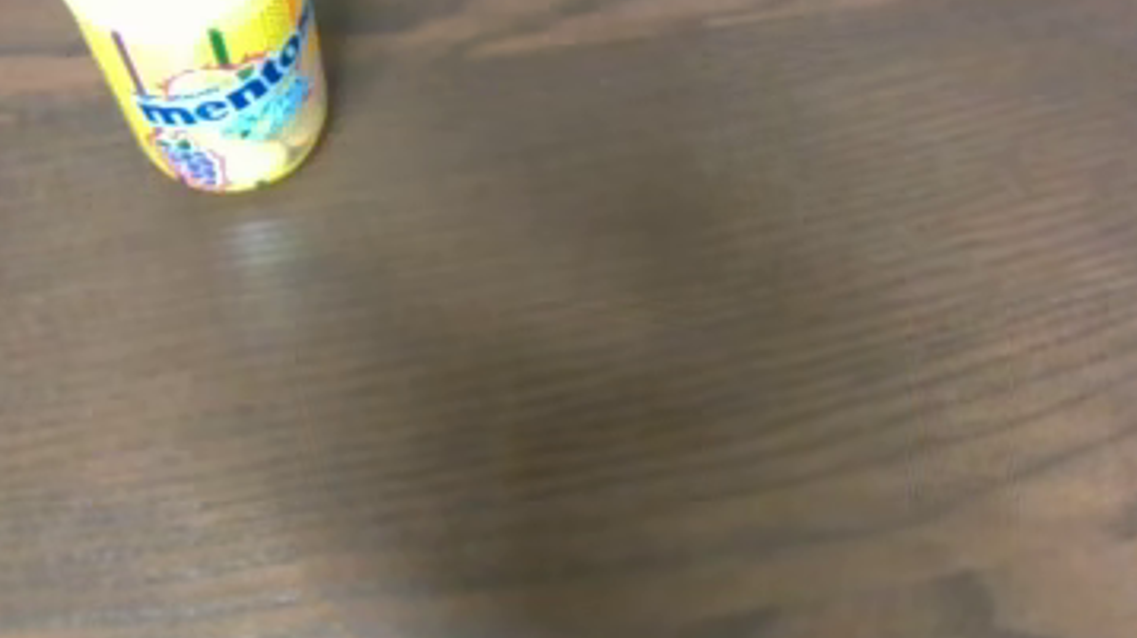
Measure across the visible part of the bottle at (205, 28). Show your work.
Actual size ~ 5.2 cm
Opposite edges: (93, 50), (311, 8)
Size in the image = sqrt((311 - 93)**2 + (50 - 8)**2) = 222 px
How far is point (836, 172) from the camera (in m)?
0.306
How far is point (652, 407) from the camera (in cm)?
28.4
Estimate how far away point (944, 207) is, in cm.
30.3
